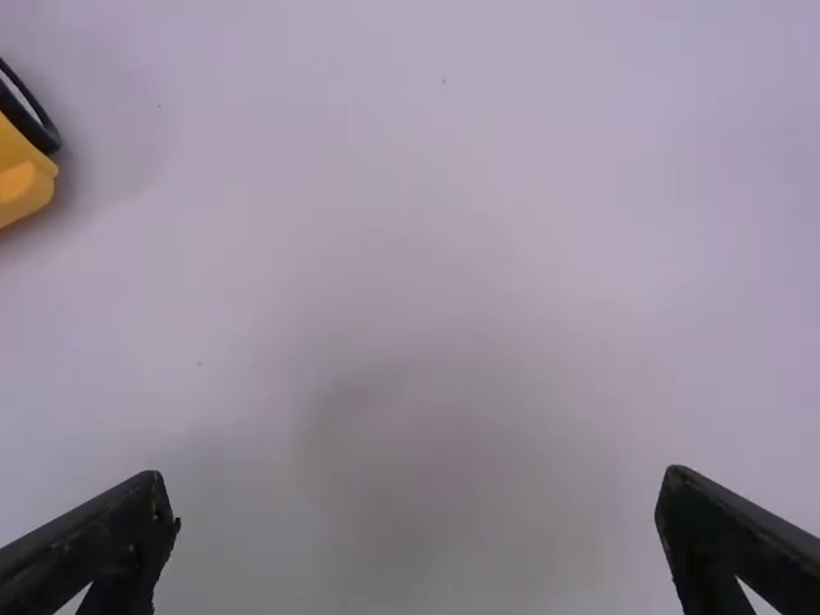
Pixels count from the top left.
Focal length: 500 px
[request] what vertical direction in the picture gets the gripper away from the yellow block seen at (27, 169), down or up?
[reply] down
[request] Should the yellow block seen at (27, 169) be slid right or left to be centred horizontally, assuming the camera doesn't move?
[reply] right
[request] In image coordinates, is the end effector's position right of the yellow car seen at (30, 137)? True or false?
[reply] true
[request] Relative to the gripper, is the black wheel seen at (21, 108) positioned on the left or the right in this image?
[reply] left
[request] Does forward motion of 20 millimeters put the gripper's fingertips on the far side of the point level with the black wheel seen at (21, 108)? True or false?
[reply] false
